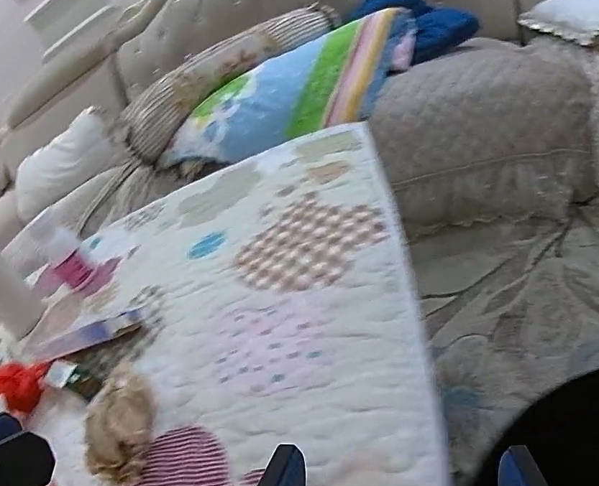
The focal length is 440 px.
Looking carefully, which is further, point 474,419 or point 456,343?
point 456,343

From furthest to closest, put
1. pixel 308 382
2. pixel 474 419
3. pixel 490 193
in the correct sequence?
pixel 490 193
pixel 474 419
pixel 308 382

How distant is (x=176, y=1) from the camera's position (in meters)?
1.455

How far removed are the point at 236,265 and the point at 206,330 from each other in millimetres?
72

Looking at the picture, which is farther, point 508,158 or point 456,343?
point 508,158

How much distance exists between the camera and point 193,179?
43.08 inches

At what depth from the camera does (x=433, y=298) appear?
934mm

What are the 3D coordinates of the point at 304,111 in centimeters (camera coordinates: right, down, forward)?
(0.1, -30.7, 100.5)

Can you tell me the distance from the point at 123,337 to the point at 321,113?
29.99 inches

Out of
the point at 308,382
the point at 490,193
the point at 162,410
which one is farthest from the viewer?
the point at 490,193

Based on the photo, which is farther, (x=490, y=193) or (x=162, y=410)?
(x=490, y=193)

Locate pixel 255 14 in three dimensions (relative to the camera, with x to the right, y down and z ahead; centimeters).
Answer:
(-18.6, -79.3, 138.8)

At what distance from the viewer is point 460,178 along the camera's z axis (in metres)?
1.012

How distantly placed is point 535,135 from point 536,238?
25.6 centimetres

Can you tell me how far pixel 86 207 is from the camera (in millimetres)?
1499

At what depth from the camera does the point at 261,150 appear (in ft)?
3.366

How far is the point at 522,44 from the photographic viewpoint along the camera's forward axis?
54.04 inches

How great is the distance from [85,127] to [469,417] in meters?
1.796

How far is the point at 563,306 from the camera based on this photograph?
77.9cm

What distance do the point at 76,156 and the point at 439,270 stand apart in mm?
1553

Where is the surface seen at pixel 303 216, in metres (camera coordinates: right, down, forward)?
(0.003, -0.024, 0.395)

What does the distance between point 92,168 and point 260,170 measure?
149.3 cm

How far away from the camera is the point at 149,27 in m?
1.538
